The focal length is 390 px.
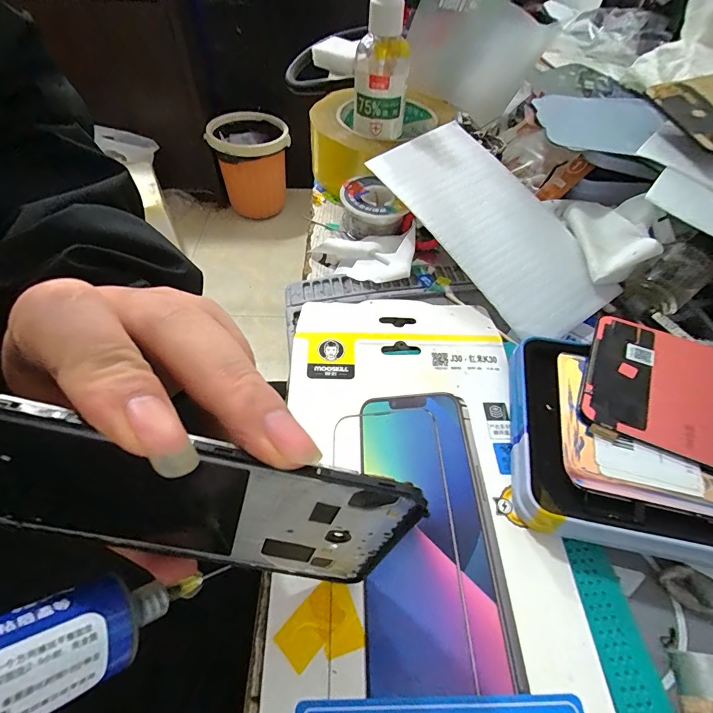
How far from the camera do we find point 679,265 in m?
0.237

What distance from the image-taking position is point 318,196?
32.8 centimetres

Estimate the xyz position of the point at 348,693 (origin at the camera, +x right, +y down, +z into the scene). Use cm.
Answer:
(-0.3, 11.5, 13.3)

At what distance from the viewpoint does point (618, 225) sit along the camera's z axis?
25.7 cm

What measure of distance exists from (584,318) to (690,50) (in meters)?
0.258

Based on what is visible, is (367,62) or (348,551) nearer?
(348,551)

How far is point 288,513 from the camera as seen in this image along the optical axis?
0.392 ft

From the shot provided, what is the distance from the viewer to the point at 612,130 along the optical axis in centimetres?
34.2

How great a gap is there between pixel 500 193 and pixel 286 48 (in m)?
1.349

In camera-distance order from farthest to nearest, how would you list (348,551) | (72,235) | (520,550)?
(72,235), (520,550), (348,551)

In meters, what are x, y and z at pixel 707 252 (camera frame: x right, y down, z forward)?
(0.212, -0.063, 0.237)

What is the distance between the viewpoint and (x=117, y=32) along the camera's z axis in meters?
1.130

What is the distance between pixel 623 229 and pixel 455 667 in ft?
0.865

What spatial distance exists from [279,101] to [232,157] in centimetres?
24.3

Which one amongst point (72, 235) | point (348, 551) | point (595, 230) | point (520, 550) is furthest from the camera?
point (595, 230)

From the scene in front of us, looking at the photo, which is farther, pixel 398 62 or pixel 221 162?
pixel 221 162

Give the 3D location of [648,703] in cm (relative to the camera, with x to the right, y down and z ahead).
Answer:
(10.2, 12.1, 13.7)

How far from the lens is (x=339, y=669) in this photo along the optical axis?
5.41 inches

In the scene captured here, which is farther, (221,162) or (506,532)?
(221,162)

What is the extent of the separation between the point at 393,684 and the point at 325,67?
0.605 meters

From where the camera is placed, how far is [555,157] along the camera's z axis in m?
0.303

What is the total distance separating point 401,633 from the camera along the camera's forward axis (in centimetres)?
14.5

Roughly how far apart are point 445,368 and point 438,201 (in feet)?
0.379
